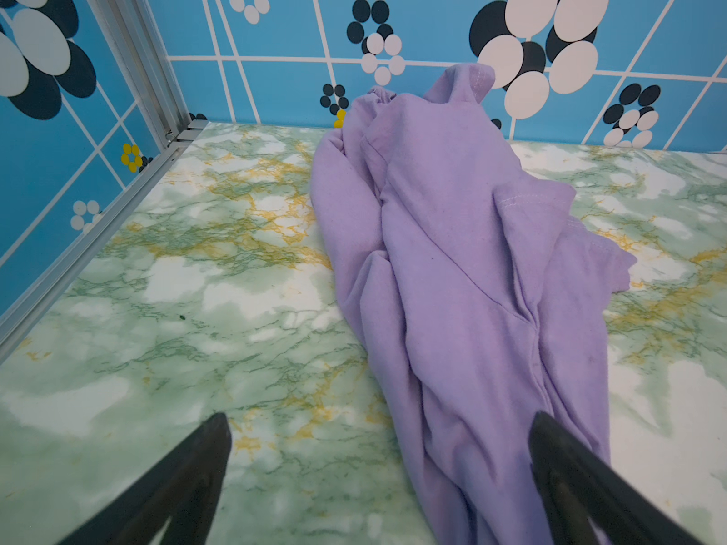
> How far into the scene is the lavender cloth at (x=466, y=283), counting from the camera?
About 19.2 cm from the camera.
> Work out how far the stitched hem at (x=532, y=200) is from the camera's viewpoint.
Roughly 21.2 cm.
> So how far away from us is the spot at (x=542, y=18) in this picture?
About 32.1 cm.
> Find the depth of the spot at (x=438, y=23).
That's 33.2 cm.
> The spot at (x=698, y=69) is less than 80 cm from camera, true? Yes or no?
Yes.
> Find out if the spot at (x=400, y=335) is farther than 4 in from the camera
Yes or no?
Yes.
